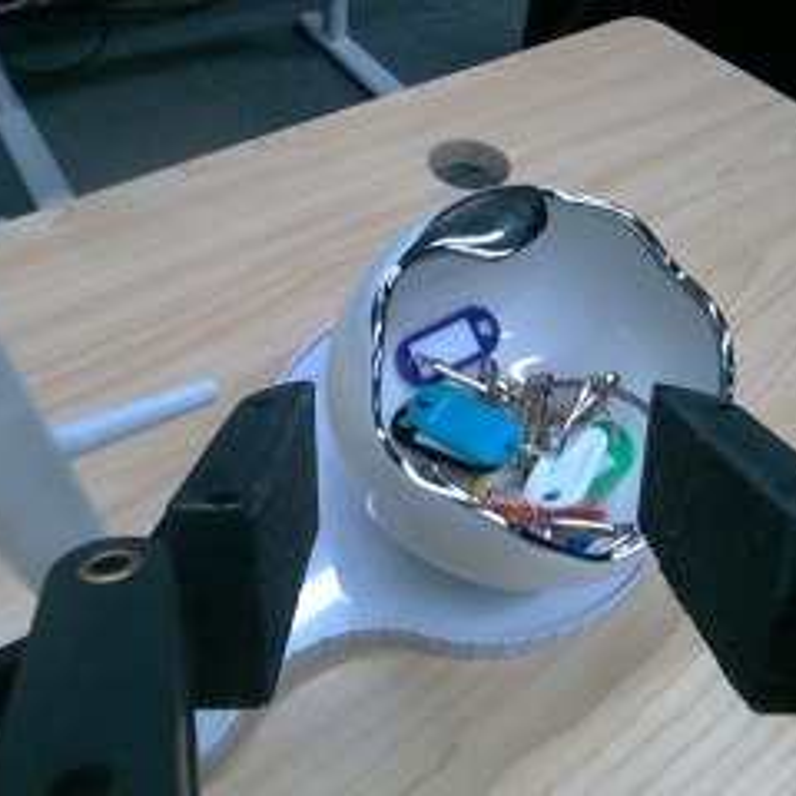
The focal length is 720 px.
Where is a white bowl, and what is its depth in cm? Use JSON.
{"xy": [598, 310], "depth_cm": 27.7}
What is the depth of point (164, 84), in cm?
159.8
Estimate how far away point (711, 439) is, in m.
0.086
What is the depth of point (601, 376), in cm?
27.2
